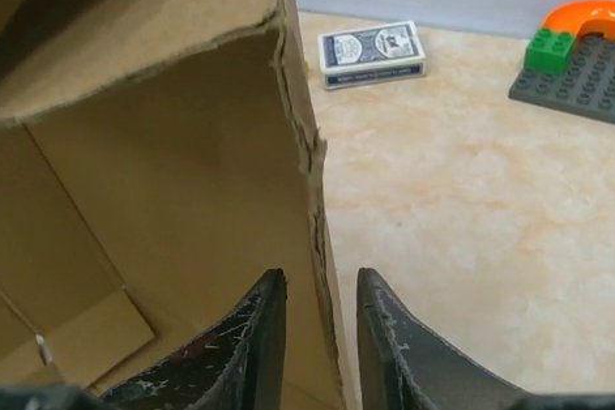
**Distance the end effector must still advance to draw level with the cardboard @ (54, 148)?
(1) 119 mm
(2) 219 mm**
(1)

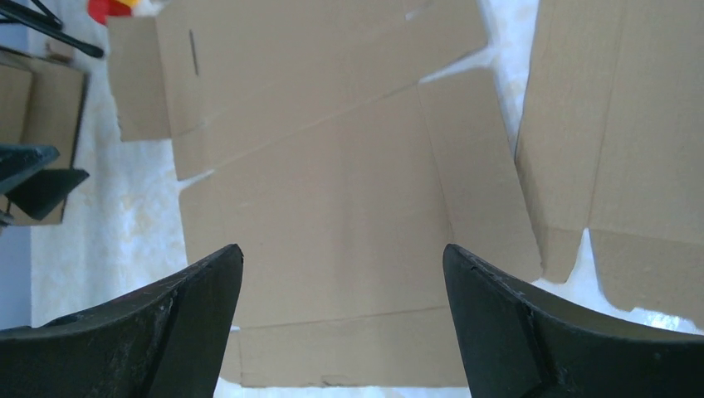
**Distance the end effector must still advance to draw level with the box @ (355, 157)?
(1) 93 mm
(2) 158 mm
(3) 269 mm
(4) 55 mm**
(2)

